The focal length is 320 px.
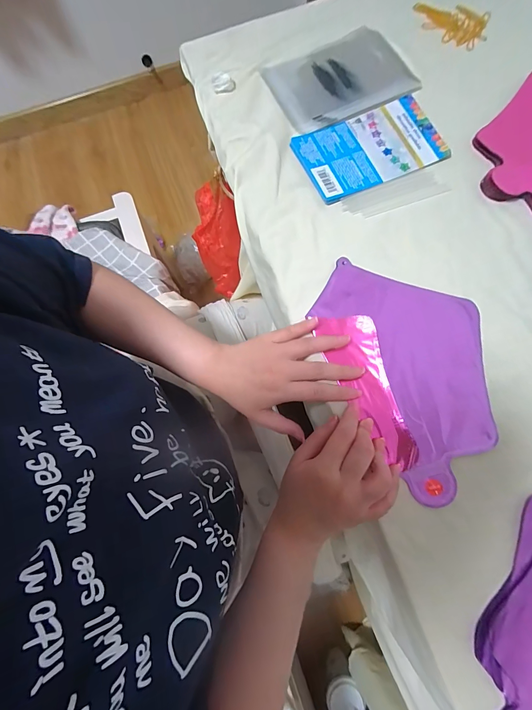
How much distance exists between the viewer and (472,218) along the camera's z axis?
1.312 feet

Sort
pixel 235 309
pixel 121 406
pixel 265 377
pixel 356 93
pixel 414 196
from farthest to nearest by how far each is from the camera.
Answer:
pixel 235 309
pixel 356 93
pixel 414 196
pixel 265 377
pixel 121 406

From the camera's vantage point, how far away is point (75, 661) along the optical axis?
15.8 cm

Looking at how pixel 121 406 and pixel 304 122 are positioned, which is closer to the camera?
pixel 121 406

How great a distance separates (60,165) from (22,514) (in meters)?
1.847

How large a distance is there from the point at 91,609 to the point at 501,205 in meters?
0.564

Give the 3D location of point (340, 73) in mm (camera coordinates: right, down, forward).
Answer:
(110, -418, 468)

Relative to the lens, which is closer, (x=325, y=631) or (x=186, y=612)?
(x=186, y=612)

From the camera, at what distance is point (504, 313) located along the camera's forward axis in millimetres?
358

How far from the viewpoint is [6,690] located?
13.5 cm

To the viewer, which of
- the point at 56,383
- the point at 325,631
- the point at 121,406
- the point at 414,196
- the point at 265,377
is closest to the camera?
the point at 56,383

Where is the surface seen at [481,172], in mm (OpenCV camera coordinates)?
(280, -237, 409)

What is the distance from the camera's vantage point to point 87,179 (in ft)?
5.011

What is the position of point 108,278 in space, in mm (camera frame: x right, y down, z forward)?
(-190, -93, 382)

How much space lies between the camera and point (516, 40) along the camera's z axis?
2.002ft

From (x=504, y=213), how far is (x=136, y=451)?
50.2 centimetres

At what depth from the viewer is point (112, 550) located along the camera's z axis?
20.3cm

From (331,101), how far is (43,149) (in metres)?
1.619

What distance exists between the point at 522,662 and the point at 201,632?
27.6 centimetres

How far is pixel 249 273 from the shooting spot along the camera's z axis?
538 millimetres

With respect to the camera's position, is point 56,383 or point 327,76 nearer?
point 56,383

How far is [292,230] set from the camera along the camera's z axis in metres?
0.396

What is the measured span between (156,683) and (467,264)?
1.559ft
